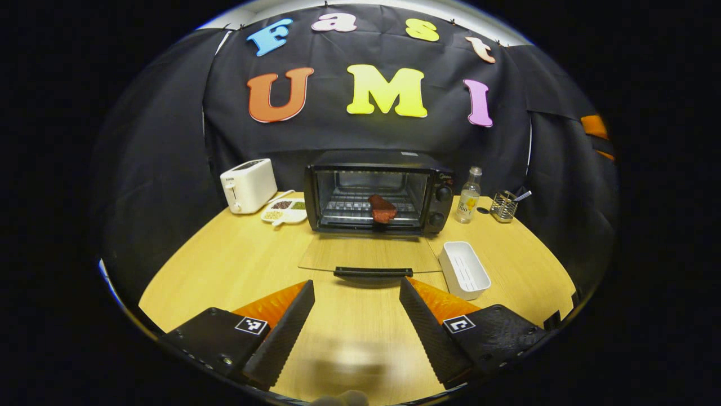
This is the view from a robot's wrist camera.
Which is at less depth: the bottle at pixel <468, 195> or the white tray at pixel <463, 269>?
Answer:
The white tray.
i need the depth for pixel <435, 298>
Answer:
10.3 cm.
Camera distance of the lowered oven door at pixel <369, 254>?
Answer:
39.6 cm.
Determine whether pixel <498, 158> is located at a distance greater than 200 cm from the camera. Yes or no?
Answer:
No.
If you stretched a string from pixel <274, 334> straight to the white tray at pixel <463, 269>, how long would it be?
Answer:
37.8 cm.
